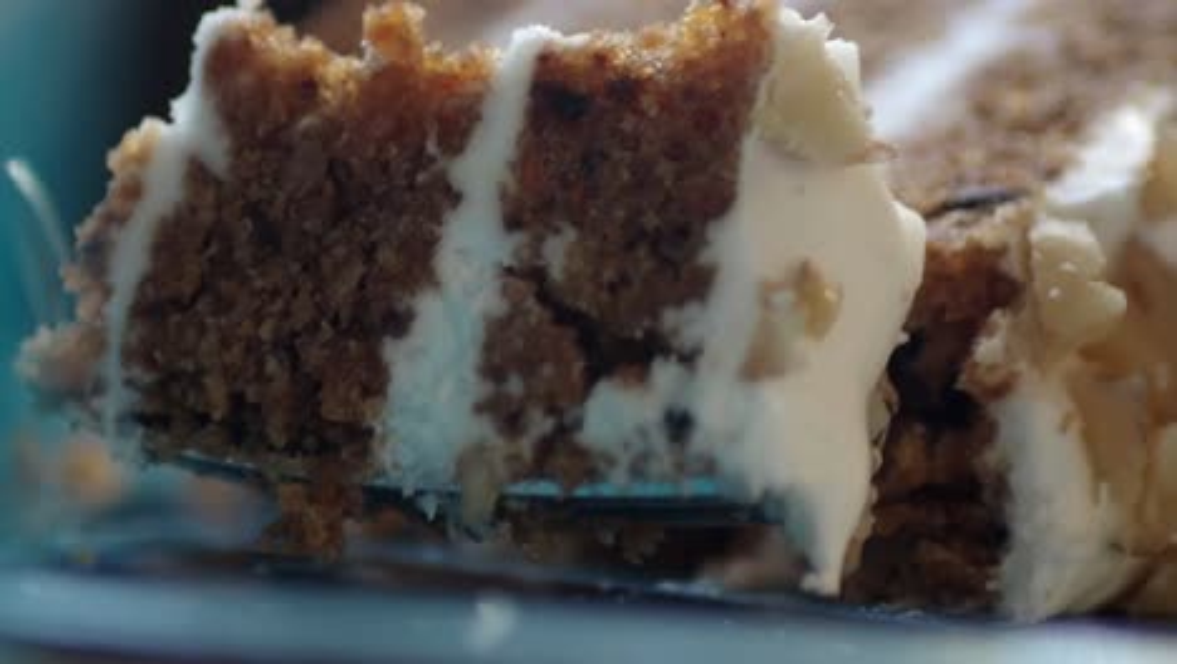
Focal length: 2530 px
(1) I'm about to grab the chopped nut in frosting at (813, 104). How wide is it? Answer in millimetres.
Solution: Just about 12 mm.
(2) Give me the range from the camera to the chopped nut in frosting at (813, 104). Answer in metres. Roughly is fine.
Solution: Maybe 0.30 m.
